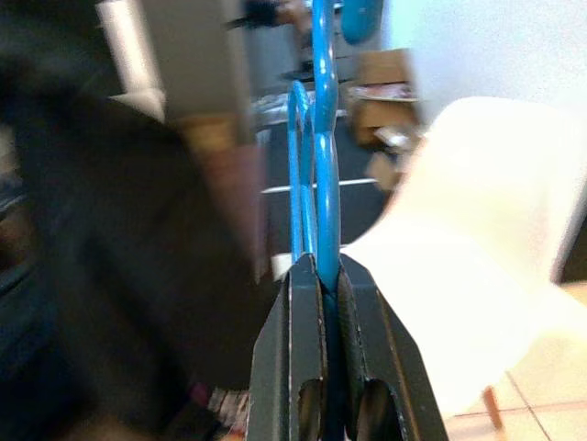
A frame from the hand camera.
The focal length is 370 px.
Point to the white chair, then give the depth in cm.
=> (x=476, y=230), 75.9 cm
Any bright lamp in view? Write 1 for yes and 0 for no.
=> 0
